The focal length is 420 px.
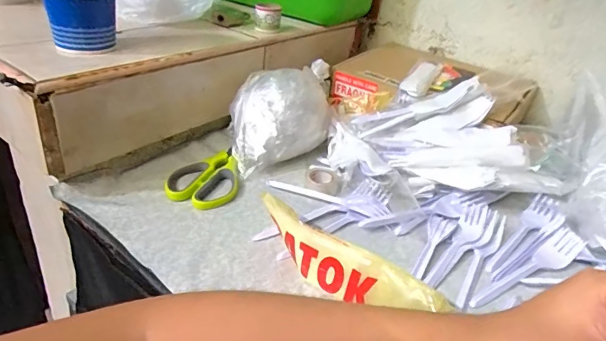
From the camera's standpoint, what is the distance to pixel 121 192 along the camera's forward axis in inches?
17.84

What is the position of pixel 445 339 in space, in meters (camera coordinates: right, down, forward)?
(0.086, 0.102, 0.255)

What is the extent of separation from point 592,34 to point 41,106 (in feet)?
2.305

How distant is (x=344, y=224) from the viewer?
449 mm

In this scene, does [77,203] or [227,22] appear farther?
[227,22]

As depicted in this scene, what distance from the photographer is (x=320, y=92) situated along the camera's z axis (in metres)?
0.531

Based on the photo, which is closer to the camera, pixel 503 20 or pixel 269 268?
pixel 269 268

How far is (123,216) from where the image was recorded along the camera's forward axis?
1.390ft

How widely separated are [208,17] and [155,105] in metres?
0.207

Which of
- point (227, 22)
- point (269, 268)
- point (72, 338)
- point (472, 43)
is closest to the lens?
point (72, 338)

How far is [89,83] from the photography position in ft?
1.297

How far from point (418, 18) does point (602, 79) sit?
30.7 cm

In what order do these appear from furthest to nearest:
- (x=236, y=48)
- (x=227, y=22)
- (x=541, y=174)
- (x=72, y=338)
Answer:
(x=227, y=22), (x=236, y=48), (x=541, y=174), (x=72, y=338)

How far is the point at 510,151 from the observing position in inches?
18.66

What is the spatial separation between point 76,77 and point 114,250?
0.166 m

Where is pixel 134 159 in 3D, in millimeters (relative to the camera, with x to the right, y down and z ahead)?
(-196, -13, 485)

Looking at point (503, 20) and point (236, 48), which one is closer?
point (236, 48)

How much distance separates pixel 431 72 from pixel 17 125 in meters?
0.545

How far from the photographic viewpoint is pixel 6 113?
1.447ft

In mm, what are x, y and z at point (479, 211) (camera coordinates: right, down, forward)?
(192, 45, 458)

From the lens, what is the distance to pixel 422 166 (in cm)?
48.8

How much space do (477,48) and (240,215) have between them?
508 millimetres

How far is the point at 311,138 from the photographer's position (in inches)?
20.55
